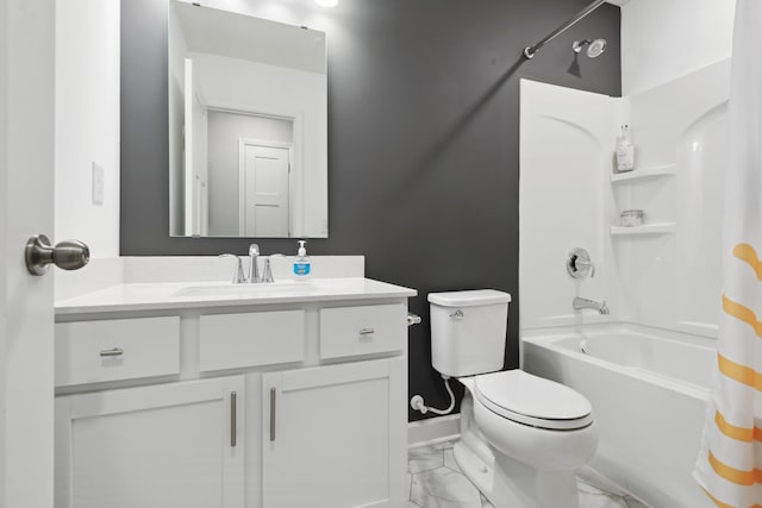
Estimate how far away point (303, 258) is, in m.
1.59
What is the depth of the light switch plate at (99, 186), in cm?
123.0
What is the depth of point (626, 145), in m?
2.23
